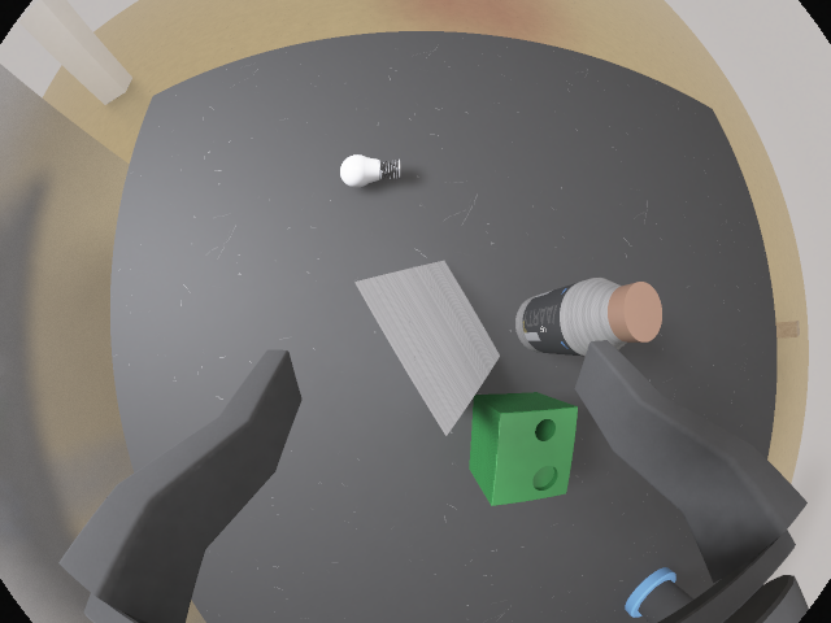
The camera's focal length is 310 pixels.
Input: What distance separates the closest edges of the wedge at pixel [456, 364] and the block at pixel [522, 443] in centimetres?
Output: 1.5
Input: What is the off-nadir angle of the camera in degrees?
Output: 6
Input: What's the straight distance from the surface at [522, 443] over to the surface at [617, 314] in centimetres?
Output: 9.5
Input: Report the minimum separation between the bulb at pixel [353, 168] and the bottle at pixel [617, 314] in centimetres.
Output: 14.2
